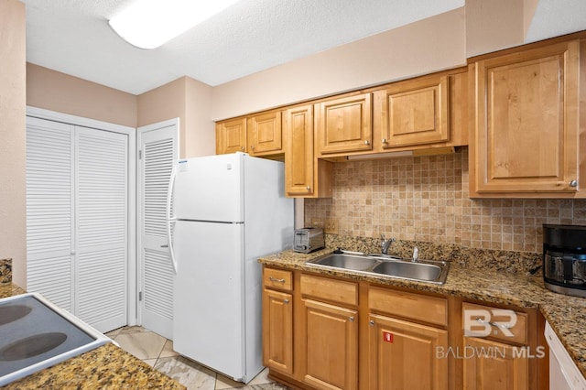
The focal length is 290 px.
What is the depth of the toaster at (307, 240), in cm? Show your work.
Opposite edges: (293, 240), (324, 240)
Real size ~ 24.8 cm
Apparent size = 324 - 293 = 31 px
Distance from the camera = focal length * real size / apparent size = 290 * 24.8 / 31 = 232.0 cm
